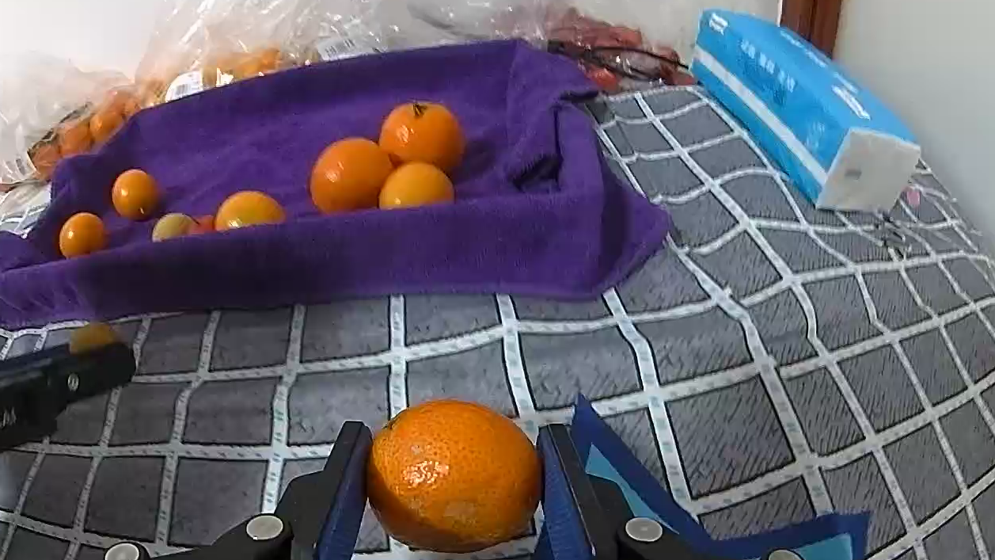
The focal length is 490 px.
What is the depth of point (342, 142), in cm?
21.2
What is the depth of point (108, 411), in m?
0.170
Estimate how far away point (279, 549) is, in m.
0.071
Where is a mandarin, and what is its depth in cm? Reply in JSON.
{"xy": [453, 474], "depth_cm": 9.8}
